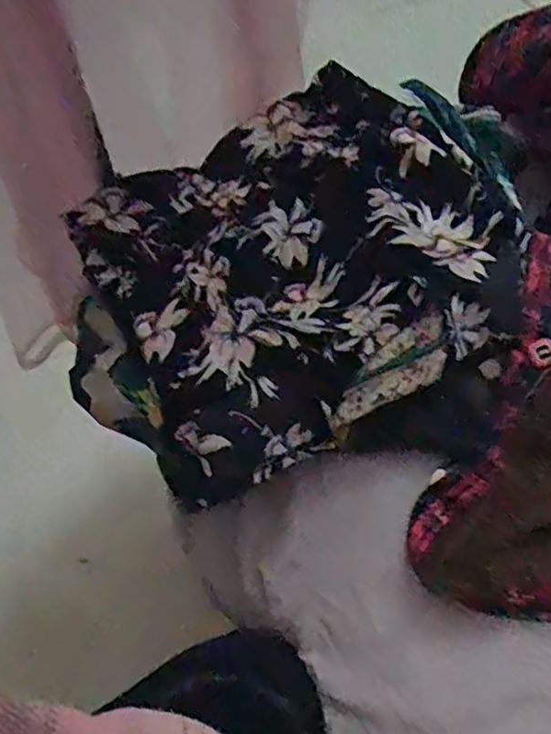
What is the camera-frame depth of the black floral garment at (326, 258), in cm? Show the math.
Opposite edges: (70, 239), (529, 239)
Actual span parallel to the image plane ≈ 38.8 cm
Span in pixels = 529 - 70 = 459 px
Focal length ≈ 670 px
Distance from the camera = focal length · actual span / span in pixels = 670 · 38.8 / 459 = 56.6 cm
